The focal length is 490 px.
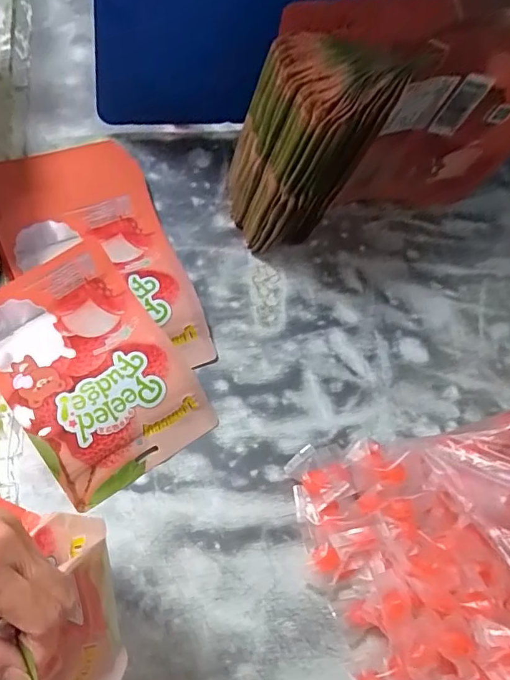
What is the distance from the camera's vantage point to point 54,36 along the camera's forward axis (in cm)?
68.3

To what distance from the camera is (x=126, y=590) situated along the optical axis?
1.149ft

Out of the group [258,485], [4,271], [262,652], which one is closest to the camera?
[262,652]

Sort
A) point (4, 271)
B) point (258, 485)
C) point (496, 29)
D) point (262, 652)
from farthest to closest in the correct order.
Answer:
point (496, 29) → point (4, 271) → point (258, 485) → point (262, 652)

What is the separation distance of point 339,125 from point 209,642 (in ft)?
1.362

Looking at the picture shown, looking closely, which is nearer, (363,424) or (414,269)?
(363,424)

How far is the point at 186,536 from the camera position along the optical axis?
15.31 inches

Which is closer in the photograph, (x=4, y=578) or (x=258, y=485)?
(x=4, y=578)

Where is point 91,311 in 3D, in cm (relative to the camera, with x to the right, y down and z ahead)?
(-15.7, -2.3, 45.6)

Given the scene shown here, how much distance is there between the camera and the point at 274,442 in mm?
457

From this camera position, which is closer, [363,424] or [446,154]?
[363,424]

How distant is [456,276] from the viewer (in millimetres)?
620

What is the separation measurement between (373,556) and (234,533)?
0.375 feet

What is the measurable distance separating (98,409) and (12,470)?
9.3 centimetres

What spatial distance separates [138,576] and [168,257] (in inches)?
12.63

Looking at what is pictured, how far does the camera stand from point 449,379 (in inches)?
21.46

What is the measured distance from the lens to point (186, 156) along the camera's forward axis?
624 millimetres

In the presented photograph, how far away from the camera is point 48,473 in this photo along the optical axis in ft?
1.249

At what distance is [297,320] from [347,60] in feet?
0.660

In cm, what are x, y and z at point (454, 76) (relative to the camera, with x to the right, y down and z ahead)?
(14.7, -19.8, 53.2)

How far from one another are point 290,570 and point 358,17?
0.461 meters

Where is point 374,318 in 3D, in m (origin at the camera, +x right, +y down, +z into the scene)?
(0.109, -0.007, 0.563)

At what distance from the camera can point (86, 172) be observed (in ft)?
1.827
